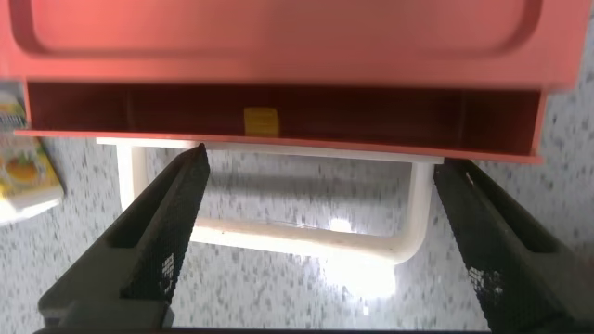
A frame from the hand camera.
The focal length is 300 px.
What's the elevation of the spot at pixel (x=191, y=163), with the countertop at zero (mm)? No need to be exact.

Approx. 77 mm

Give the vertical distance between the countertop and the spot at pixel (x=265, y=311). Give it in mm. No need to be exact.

Approx. 0 mm

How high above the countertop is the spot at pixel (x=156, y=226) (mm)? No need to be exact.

Approx. 105 mm

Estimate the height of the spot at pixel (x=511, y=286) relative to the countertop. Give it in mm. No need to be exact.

Approx. 95 mm

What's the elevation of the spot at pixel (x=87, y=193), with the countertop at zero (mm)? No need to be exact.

Approx. 0 mm

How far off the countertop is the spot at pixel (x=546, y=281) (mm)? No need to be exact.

Approx. 102 mm

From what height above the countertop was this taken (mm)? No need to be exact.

Approx. 170 mm

